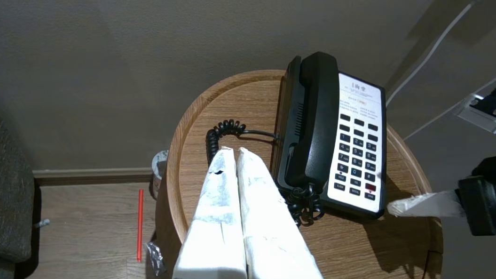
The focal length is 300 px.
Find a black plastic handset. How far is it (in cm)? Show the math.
Location: (309, 93)
Opposite edges: (277, 118), (337, 125)
Span in the image = sqrt((337 - 277)^2 + (125 - 118)^2) = 60 px
Physical span ≈ 8.1 cm
Distance = focal length * physical span / span in the image = 300 * 8.1 / 60 = 40.5 cm
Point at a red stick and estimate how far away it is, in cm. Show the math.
Location: (140, 219)
Opposite edges: (139, 261), (141, 189)
Span in the image = sqrt((141 - 139)^2 + (261 - 189)^2) = 72 px
Physical span ≈ 23.9 cm
Distance = focal length * physical span / span in the image = 300 * 23.9 / 72 = 99.6 cm
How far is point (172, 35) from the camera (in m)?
0.504
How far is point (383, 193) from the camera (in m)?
0.391
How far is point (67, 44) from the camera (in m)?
0.494
